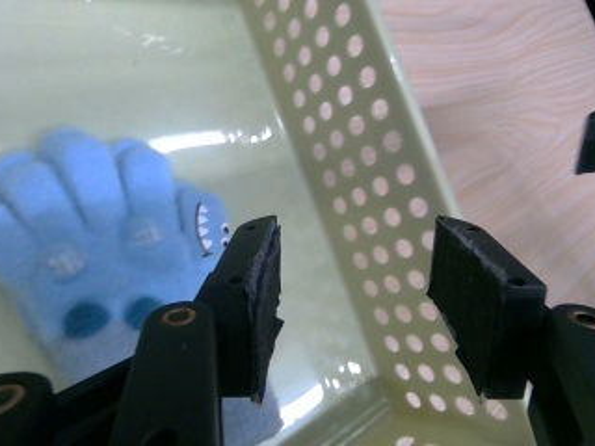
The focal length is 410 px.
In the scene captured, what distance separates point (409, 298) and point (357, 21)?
0.125 metres

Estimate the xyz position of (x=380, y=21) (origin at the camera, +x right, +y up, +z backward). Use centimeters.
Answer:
(3.4, 8.4, -16.5)

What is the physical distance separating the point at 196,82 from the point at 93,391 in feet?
0.582

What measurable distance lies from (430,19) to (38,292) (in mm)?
331

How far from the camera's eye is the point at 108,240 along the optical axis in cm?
15.4

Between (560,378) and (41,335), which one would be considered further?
(41,335)

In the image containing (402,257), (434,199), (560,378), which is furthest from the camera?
(402,257)

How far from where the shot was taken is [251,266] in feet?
0.262

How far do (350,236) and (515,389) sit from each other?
13.7 centimetres

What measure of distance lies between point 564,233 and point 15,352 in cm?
39.5

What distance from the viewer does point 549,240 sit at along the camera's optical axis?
332 mm

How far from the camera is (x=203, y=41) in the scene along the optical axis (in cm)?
21.7

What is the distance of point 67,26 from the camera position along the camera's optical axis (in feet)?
0.611

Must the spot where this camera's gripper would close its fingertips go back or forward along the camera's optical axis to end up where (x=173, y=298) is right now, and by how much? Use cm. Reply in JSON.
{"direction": "forward", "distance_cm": 4.5}

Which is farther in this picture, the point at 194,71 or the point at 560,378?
the point at 194,71

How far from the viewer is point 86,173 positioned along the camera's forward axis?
160 millimetres

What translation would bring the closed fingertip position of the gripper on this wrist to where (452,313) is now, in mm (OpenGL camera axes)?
(19, -13, 24)

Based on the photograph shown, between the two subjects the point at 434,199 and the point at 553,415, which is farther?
the point at 434,199

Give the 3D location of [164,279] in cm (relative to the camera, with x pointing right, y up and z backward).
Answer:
(-5.1, -2.2, -15.8)

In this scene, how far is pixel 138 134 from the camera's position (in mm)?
190

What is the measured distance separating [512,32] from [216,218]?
0.375m

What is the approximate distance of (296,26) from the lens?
0.201 metres

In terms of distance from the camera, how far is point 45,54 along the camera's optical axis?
17.9 cm

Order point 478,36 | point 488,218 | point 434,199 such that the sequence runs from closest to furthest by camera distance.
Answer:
1. point 434,199
2. point 488,218
3. point 478,36

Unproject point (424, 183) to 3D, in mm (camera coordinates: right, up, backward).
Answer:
(53, 16, -163)

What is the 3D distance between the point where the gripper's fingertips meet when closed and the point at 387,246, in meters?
0.080

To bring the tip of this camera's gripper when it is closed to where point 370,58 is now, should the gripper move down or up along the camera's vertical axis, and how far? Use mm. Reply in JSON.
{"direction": "up", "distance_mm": 78}
